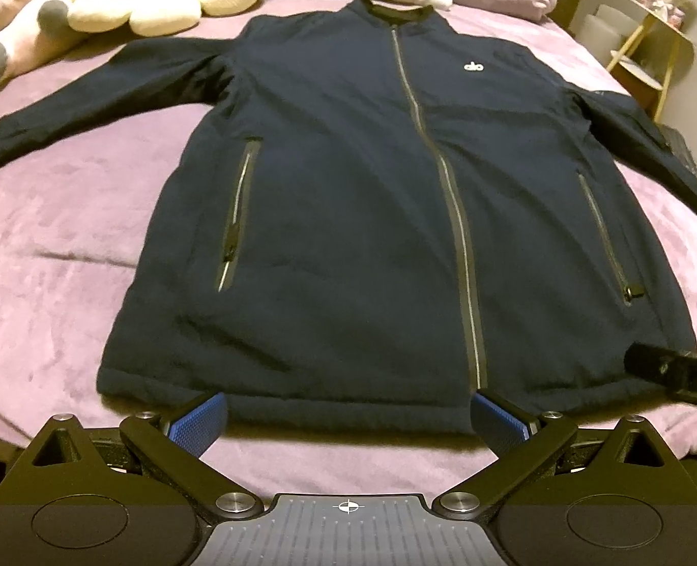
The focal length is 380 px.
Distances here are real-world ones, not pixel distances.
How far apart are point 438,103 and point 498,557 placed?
46.0 cm

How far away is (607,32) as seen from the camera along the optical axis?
62.22 inches

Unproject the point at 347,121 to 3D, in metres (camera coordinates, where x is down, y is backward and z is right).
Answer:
(-0.165, -0.363, -0.001)

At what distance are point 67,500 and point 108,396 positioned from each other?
0.220 meters

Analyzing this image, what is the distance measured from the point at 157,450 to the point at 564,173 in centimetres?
42.9

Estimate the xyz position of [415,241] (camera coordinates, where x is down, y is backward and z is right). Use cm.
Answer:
(-3.2, -28.8, 5.1)

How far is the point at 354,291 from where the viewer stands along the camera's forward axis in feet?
0.862

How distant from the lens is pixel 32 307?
25.2 centimetres

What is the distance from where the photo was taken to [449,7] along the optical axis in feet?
2.312

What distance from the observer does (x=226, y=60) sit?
395 mm

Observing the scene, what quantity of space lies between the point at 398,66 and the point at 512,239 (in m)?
0.324

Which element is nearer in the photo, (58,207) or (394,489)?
(394,489)

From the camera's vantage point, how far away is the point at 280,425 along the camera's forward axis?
0.232 metres

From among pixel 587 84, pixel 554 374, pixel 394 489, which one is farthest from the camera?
pixel 587 84

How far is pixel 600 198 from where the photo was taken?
1.144 ft

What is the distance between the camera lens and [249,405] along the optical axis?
0.223 meters

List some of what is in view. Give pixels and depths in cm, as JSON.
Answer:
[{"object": "purple plush bedspread", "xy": [41, 279], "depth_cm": 26.6}, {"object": "dark navy zip-front jacket", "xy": [346, 208], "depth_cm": 29.6}]

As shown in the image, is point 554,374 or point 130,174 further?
point 130,174
